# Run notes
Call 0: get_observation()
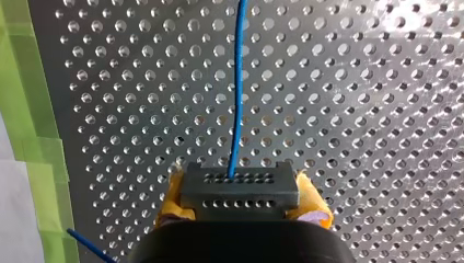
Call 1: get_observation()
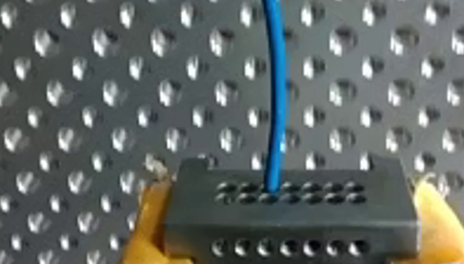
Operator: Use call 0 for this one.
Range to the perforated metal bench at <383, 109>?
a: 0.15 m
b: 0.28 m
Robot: b
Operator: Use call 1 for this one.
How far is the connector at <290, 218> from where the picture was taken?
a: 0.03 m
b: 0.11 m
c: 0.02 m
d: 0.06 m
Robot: b
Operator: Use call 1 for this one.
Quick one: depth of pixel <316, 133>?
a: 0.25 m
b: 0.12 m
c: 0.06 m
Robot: a
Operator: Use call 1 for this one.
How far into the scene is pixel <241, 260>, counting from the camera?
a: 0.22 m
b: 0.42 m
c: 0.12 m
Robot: c
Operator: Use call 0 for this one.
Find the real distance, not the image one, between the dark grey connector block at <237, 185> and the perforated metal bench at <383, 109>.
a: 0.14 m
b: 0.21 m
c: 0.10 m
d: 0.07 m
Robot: b
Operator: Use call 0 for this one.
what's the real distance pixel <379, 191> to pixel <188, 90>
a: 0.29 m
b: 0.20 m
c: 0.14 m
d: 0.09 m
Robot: b
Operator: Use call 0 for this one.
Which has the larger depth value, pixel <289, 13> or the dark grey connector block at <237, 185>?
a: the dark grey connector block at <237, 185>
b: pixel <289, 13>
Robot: b
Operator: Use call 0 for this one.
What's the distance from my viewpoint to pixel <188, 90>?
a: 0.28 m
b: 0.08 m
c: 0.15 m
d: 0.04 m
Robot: a
